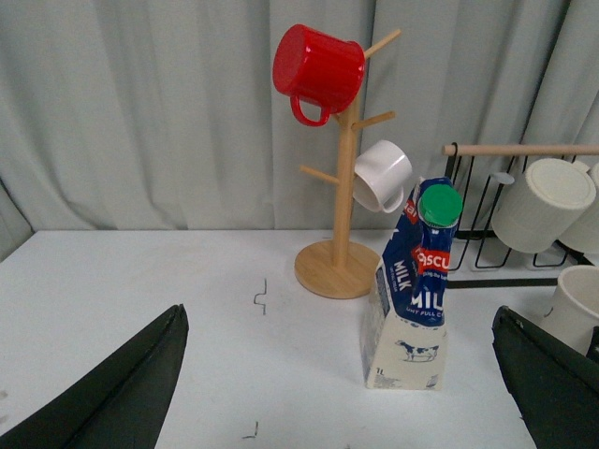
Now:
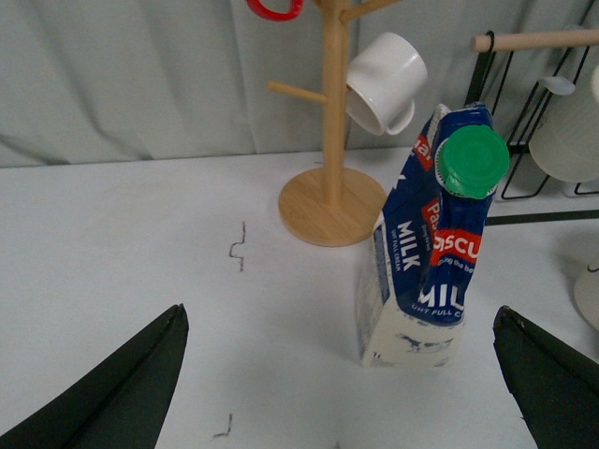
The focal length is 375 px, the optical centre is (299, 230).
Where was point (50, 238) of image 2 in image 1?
[100, 284]
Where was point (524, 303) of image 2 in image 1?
hidden
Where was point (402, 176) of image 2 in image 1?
[396, 229]
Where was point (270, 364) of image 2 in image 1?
[289, 384]
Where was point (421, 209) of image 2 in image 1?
[410, 251]
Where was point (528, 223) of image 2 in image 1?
[498, 287]
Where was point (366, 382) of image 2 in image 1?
[371, 400]
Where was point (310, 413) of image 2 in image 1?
[324, 423]
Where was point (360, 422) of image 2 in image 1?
[367, 430]
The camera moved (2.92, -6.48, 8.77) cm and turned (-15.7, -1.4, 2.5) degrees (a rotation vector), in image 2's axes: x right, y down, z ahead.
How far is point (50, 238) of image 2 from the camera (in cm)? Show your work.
Same point in image 1: (100, 284)
Lens distortion: small
Without the rotation = (100, 284) rotated by (15.7, 1.4, -2.5) degrees = (113, 189)
Parallax in x = 113 − 50 = 63 px
Pixels from centre = 113 − 299 = -186 px
Depth = (focal length × move right − pixels from centre × move ahead) / parallax = (375 × 2.92 − (-186) × 8.77) / 63 = (1095 − (-1631.22)) / 63 = 2726.22 / 63 = 43.3 cm
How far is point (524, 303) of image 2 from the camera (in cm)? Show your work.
Same point in image 1: hidden, so can't triangulate
Depth ≈ 34.0 cm
